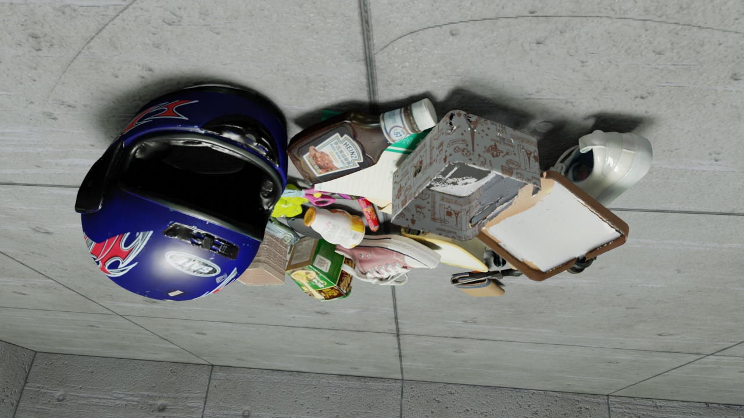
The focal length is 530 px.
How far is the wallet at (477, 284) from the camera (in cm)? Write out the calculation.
Endpoints: (451, 284), (503, 284)
Actual size ≈ 11.9 cm
Apparent size = 503 - 451 = 52 px
Distance = focal length × actual size / apparent size = 530 × 11.9 / 52 = 121.3 cm
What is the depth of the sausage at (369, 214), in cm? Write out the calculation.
Endpoints: (361, 197), (376, 231)
Actual size ≈ 6.6 cm
Apparent size = √((376 - 361)² + (231 - 197)²) = 37 px
Distance = focal length × actual size / apparent size = 530 × 6.6 / 37 = 94.5 cm
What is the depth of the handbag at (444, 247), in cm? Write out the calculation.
Endpoints: (400, 234), (486, 246)
Actual size ≈ 16.1 cm
Apparent size = √((486 - 400)² + (246 - 234)²) = 87 px
Distance = focal length × actual size / apparent size = 530 × 16.1 / 87 = 98.1 cm
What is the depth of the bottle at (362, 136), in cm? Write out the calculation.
Endpoints: (292, 162), (435, 112)
Actual size ≈ 19.6 cm
Apparent size = √((435 - 292)² + (162 - 112)²) = 151 px
Distance = focal length × actual size / apparent size = 530 × 19.6 / 151 = 68.8 cm
